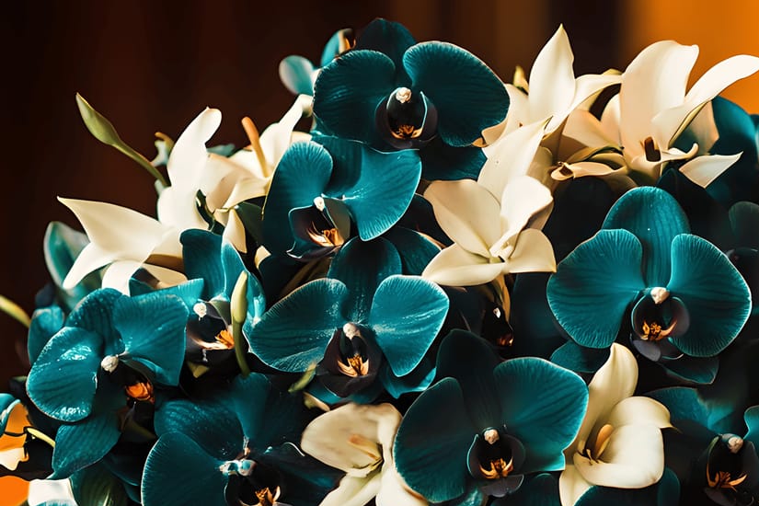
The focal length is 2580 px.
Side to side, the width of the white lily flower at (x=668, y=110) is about 0.08 m.
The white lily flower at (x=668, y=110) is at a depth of 1.25 m.
